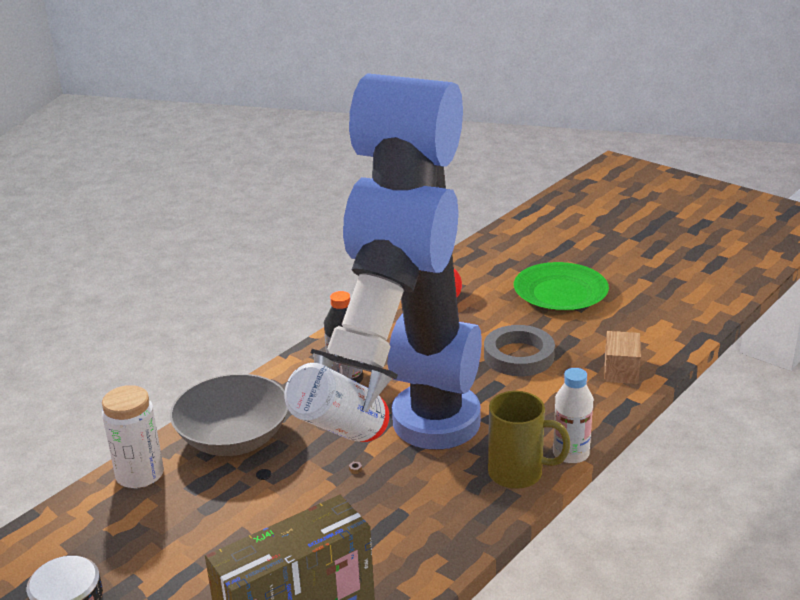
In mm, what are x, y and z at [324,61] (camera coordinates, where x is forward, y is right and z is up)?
(4833, -332, 1050)

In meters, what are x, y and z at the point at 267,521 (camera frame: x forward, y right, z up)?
(1.446, -0.175, -0.292)

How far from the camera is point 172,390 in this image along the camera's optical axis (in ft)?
10.277

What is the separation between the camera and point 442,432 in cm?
154.5

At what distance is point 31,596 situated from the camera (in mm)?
1299

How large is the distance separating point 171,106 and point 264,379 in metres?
3.687

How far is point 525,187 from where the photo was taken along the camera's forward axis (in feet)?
13.810

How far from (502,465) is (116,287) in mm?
2443

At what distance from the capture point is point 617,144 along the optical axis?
453.4 cm

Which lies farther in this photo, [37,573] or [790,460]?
[790,460]

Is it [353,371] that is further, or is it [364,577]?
[353,371]

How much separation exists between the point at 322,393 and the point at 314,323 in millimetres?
2260

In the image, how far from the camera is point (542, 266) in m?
1.972

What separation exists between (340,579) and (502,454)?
37.7 cm

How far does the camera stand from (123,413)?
1442 mm

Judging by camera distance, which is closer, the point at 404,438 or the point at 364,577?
the point at 364,577

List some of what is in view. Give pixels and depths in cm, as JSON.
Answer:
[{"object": "block", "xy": [622, 357], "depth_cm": 166.4}]

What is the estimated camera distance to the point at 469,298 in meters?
1.918
